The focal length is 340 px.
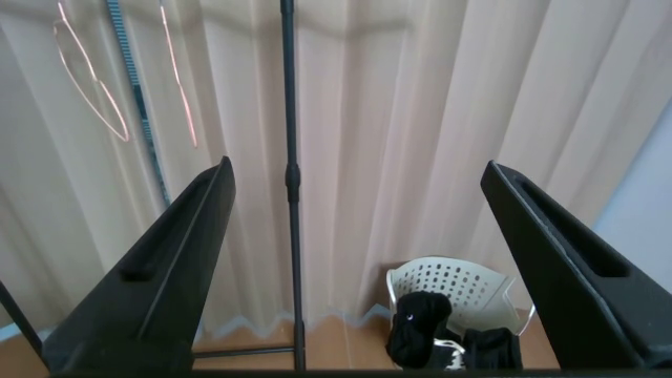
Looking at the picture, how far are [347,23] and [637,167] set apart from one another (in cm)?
97.3

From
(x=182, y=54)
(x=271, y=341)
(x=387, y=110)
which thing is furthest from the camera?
(x=271, y=341)

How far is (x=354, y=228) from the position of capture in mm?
1130

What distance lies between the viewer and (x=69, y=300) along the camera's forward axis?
1184 mm

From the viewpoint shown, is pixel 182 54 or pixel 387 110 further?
pixel 387 110

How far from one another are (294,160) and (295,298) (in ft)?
1.463

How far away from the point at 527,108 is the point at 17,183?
1372 millimetres

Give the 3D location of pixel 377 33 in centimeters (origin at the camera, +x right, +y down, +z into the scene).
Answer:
(10.1, -35.3, 77.4)

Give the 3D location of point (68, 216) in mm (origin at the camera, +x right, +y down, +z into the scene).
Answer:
(-782, 83, 1006)

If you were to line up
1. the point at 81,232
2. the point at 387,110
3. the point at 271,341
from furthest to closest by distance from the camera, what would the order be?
1. the point at 271,341
2. the point at 81,232
3. the point at 387,110

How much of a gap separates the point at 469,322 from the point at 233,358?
892 millimetres

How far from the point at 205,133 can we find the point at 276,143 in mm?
188

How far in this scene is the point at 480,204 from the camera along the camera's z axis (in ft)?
3.600

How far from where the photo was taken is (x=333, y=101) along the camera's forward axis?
2.899 ft

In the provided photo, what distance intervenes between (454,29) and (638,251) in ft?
2.916

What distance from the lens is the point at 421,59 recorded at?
820 mm

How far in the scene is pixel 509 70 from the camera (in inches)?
33.14

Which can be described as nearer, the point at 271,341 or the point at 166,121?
the point at 166,121

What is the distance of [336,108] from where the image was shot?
90.3cm

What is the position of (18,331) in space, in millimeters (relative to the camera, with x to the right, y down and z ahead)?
(-1202, 545, 1301)

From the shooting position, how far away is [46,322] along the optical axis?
49.85 inches

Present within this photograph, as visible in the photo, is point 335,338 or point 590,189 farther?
point 335,338

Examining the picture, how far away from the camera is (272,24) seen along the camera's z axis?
0.758 m
